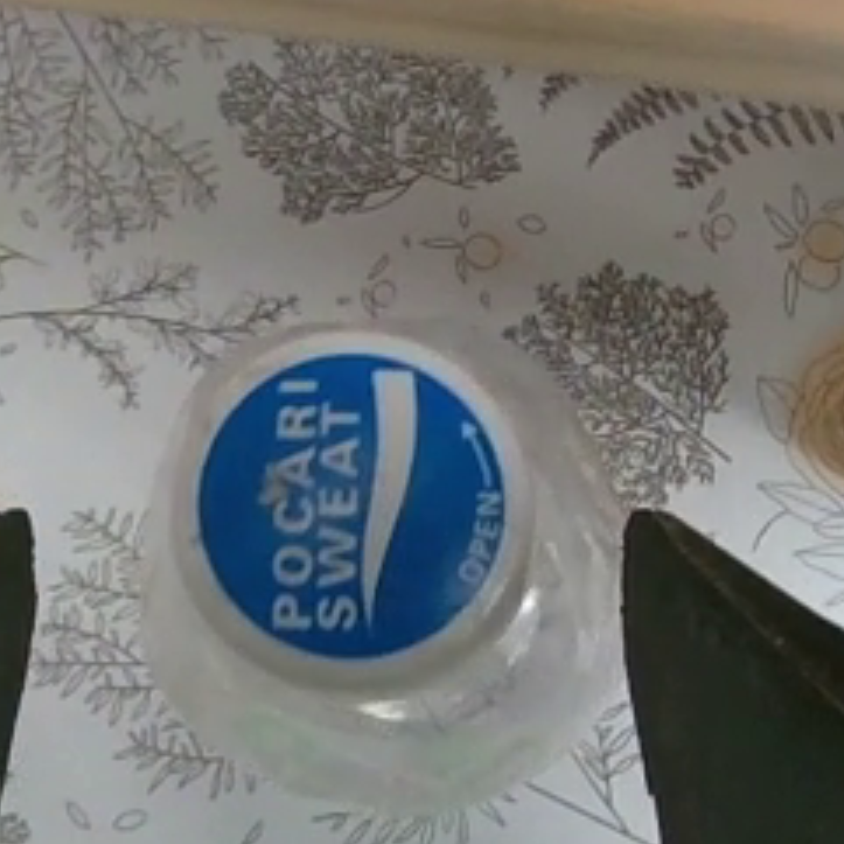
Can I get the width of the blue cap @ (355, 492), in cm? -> About 2.5 centimetres, judging by the image.
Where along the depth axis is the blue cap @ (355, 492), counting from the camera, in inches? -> 4.3 inches or so.
